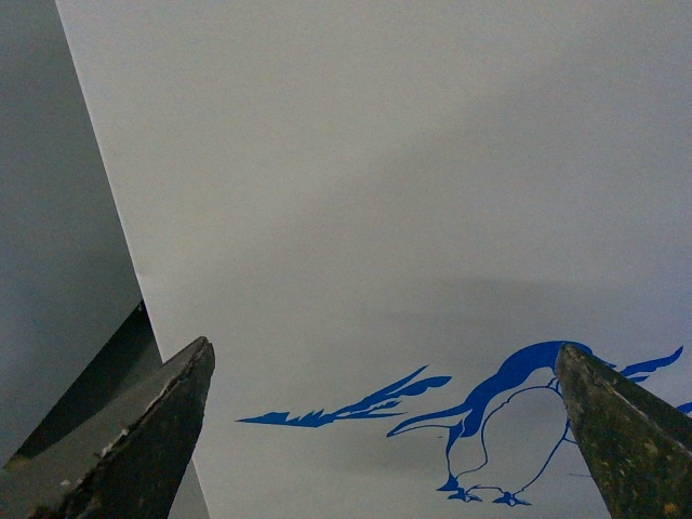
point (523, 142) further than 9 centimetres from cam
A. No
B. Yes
B. Yes
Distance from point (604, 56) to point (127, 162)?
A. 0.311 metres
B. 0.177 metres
B. 0.177 metres
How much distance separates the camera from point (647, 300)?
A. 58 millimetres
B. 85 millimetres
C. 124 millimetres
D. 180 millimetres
D. 180 millimetres
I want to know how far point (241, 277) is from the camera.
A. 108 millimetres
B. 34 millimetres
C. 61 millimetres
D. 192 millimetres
D. 192 millimetres
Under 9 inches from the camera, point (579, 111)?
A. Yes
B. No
A. Yes
